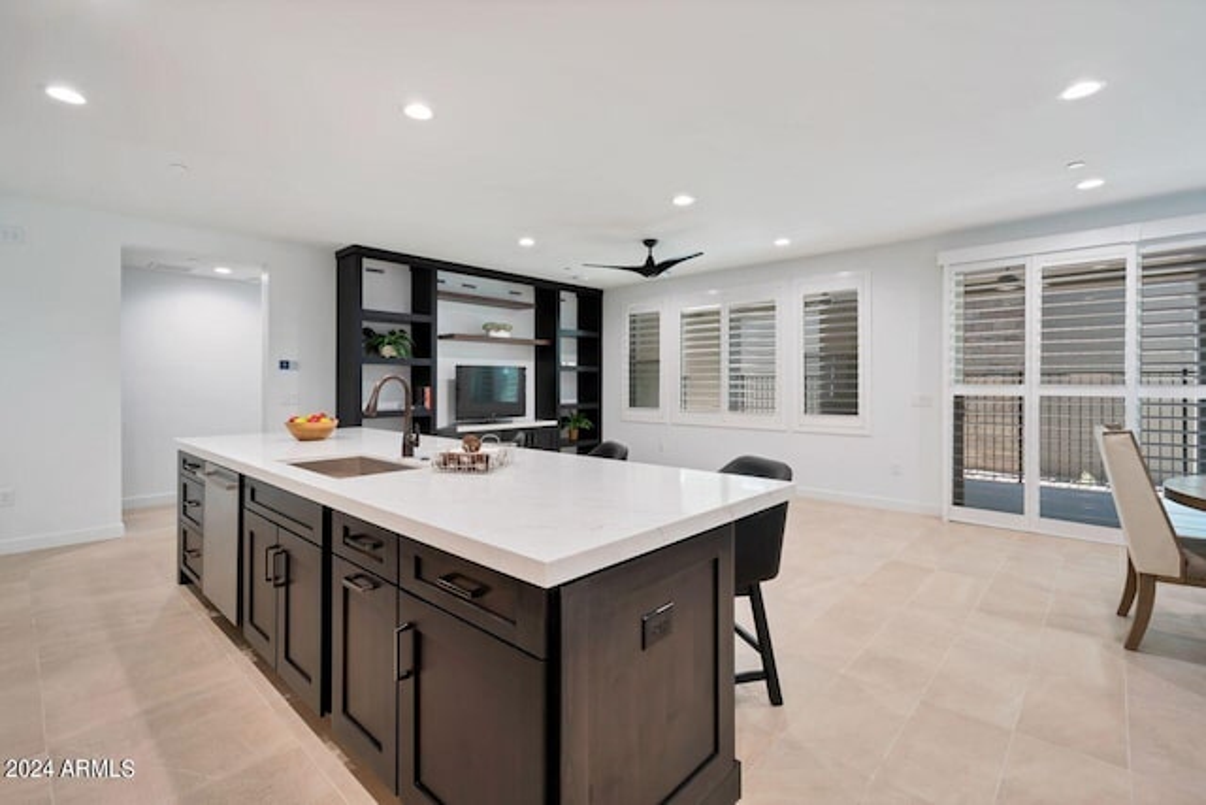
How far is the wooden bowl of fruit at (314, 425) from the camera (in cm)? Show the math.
Endpoints: (286, 428), (337, 423)
Real span ≈ 28.1 cm
Apparent span = √((337 - 286)² + (428 - 423)²) = 51 px
Focal length ≈ 560 px
Distance = focal length · real span / apparent span = 560 · 28.1 / 51 = 308.5 cm
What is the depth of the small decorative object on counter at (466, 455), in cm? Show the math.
Endpoints: (433, 456), (511, 456)
Real span ≈ 29.4 cm
Apparent span = 511 - 433 = 78 px
Distance = focal length · real span / apparent span = 560 · 29.4 / 78 = 211.1 cm
